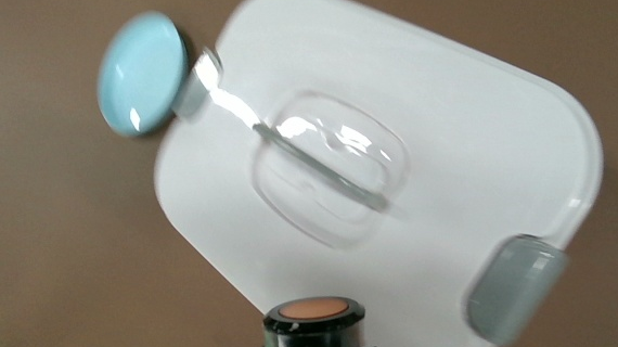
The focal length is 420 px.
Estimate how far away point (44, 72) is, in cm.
78.4
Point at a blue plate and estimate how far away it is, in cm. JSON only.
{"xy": [143, 72], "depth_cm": 63.3}
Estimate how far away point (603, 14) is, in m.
0.380
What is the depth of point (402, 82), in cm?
28.9
